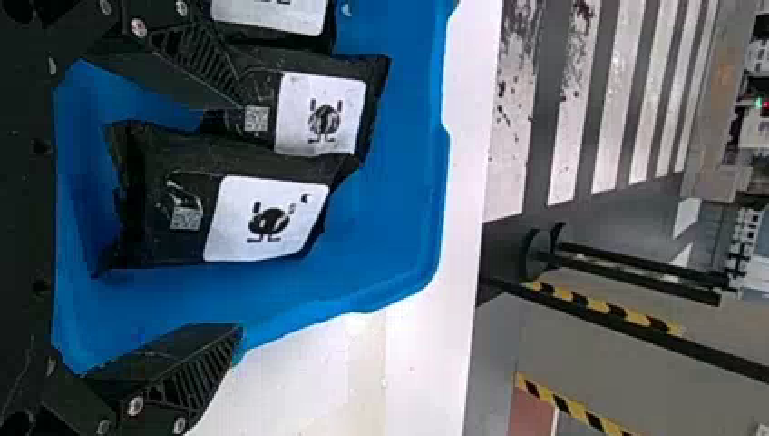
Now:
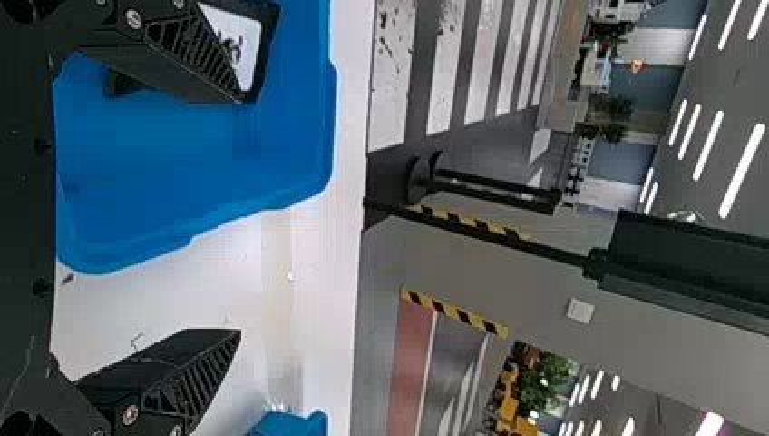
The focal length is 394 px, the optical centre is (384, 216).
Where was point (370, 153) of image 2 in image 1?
[485, 224]
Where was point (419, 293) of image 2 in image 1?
[538, 384]
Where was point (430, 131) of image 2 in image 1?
[552, 201]
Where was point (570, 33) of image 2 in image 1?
[722, 91]
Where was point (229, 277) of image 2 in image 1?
[306, 382]
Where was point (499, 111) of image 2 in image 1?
[634, 179]
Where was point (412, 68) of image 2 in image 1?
[532, 135]
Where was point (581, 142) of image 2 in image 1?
[743, 214]
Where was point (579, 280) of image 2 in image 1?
[765, 399]
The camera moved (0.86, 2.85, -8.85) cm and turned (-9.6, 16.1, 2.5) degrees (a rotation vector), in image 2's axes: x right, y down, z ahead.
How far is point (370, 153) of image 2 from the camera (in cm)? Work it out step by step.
Match in image 1: (485, 224)
Lens distortion: small
With the camera's turn undone = (485, 224) rotated by (9.6, -16.1, -2.5) degrees = (371, 156)
Parallax in y = 156 - 153 = 3 px, too small to triangulate
Estimated depth ~ 206.8 cm
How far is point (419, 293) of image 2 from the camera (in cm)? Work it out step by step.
Match in image 1: (538, 384)
Lens distortion: small
With the camera's turn undone = (538, 384) rotated by (9.6, -16.1, -2.5) degrees = (420, 298)
Parallax in y = 298 - 293 = 5 px, too small to triangulate
Estimated depth ~ 278.7 cm
